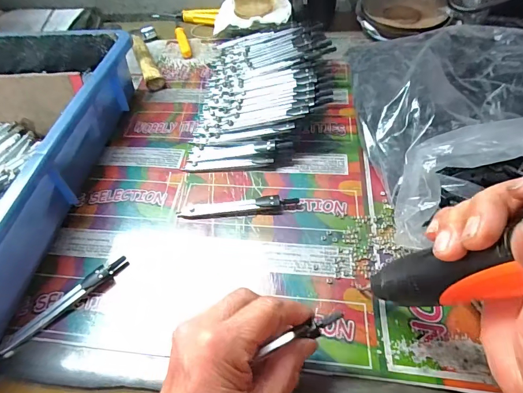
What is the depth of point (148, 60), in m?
0.494
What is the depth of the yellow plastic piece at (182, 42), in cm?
54.2
